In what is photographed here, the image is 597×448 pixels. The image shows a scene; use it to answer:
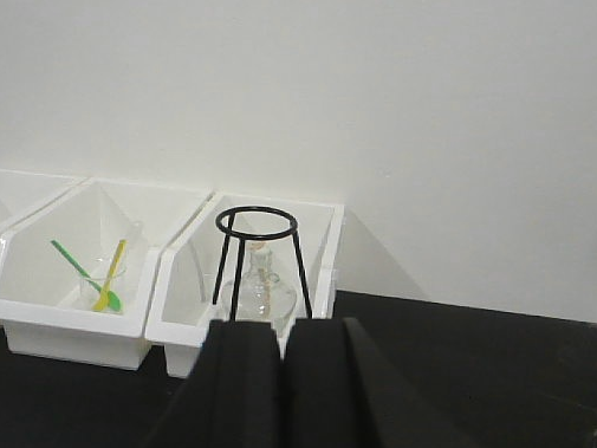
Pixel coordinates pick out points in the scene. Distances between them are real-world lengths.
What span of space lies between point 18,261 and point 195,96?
26.0cm

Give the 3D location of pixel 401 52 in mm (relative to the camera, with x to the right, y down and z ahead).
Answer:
(109, -182, 622)

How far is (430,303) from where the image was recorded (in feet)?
2.345

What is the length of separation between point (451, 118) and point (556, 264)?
0.684ft

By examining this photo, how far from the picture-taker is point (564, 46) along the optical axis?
1.975ft

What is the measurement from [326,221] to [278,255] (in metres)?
0.106

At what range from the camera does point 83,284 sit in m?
0.599

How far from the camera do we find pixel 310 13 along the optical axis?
0.619 m

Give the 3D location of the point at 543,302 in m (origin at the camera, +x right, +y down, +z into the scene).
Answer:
(0.285, 0.091, 0.700)

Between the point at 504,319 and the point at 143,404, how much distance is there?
1.357 ft

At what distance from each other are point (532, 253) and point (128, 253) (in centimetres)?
47.8

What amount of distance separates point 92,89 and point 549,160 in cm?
52.0

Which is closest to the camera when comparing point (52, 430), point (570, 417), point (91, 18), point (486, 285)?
point (52, 430)

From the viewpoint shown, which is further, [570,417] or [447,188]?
[447,188]

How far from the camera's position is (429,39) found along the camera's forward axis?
614 mm

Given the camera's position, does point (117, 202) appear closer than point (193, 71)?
No

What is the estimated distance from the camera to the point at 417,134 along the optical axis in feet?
2.134

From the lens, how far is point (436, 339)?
0.641 m

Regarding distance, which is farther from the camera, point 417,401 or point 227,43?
point 227,43

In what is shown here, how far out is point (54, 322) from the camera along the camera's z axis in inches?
20.34

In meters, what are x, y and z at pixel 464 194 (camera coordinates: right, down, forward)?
(0.187, -0.033, 0.668)

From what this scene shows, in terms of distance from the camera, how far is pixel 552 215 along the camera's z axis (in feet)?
2.178

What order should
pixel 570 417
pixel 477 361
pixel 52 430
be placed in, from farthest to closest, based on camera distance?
pixel 477 361
pixel 570 417
pixel 52 430
